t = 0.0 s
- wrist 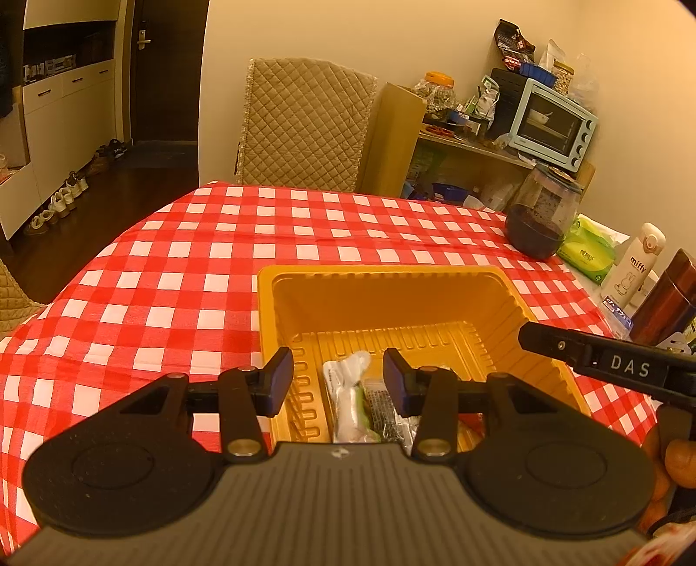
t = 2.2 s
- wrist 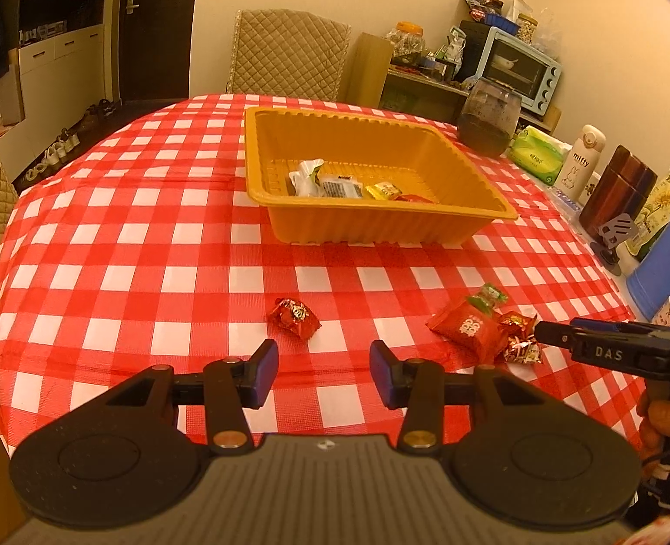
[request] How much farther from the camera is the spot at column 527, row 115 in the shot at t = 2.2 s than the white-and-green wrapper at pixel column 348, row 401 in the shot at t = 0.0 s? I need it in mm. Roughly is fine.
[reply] 926 mm
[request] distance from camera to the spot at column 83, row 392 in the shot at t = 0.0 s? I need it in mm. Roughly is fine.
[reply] 205 mm
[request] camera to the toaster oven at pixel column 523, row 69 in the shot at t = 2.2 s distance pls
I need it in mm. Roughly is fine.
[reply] 1054 mm
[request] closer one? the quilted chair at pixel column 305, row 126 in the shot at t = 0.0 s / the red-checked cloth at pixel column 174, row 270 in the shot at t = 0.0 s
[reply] The red-checked cloth
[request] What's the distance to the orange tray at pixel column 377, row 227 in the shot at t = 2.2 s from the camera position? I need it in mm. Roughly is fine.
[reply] 296 mm
